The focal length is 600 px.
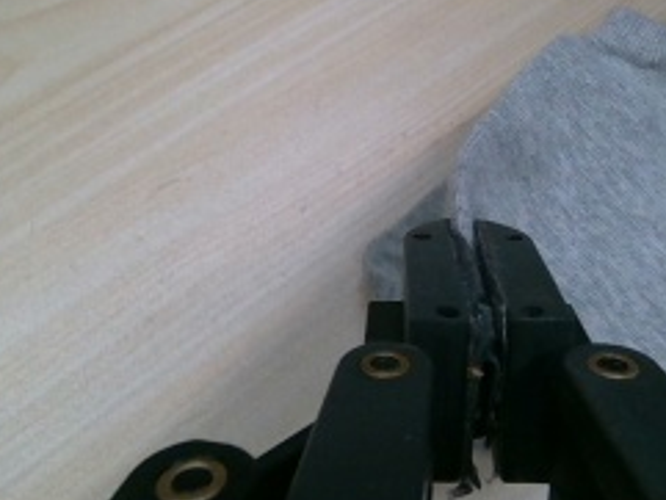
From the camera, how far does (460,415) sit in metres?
0.077

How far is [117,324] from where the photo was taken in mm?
146

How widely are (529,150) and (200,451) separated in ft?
0.408

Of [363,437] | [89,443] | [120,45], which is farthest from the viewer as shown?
[120,45]

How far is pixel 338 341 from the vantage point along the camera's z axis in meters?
0.146

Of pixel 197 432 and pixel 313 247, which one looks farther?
pixel 313 247

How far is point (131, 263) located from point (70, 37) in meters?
0.077

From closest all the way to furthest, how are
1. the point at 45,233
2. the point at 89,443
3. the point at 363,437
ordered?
the point at 363,437 < the point at 89,443 < the point at 45,233

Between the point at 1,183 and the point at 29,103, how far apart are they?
0.084ft

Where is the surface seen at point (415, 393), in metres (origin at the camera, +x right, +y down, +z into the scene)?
(0.009, 0.016, 0.066)

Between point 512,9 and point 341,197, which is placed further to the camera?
point 512,9

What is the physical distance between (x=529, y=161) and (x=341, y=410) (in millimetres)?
114

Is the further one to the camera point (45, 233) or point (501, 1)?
point (501, 1)

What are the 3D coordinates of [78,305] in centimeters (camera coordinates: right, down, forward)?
(-5.8, 1.3, 14.8)

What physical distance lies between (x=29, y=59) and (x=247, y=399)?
4.58 inches

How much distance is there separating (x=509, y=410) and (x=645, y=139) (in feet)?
0.396

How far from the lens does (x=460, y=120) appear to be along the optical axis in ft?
0.583

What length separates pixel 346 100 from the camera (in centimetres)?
17.9

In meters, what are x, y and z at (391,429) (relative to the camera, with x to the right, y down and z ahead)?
(0.006, 0.018, 0.061)

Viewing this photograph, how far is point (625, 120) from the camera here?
16.3 centimetres

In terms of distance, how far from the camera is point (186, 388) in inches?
5.51

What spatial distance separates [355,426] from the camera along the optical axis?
0.062 metres

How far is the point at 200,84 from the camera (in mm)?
179
